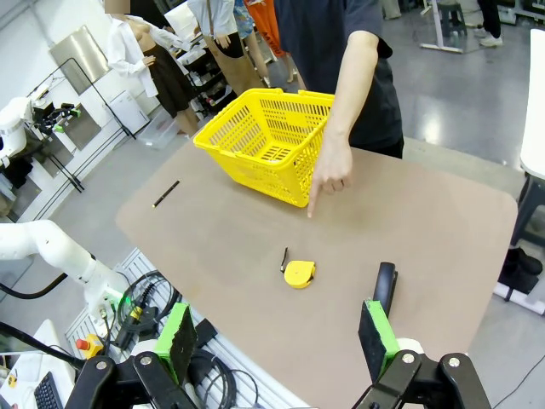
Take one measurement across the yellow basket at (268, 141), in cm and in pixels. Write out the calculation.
Actual span: about 28.8 cm
Opposite edges: (247, 186), (271, 88)
Span in pixels = sqrt((271 - 247)^2 + (186 - 88)^2) = 101 px
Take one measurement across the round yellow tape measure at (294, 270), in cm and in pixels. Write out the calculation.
Actual span: about 5.6 cm
Opposite edges: (288, 284), (300, 261)
Span in pixels = sqrt((300 - 288)^2 + (284 - 261)^2) = 26 px
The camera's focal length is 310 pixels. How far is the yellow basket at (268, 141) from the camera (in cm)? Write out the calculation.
Depth = focal length * actual span / span in pixels = 310 * 28.8 / 101 = 88.4 cm
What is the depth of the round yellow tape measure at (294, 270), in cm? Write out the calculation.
Depth = focal length * actual span / span in pixels = 310 * 5.6 / 26 = 66.8 cm
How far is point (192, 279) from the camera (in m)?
0.761
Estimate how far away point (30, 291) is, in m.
2.796
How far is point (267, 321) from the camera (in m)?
0.613
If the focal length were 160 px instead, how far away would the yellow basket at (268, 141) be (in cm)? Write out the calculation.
Depth = focal length * actual span / span in pixels = 160 * 28.8 / 101 = 45.6 cm
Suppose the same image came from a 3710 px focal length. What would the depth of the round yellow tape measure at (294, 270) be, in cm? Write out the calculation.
Depth = focal length * actual span / span in pixels = 3710 * 5.6 / 26 = 799.1 cm
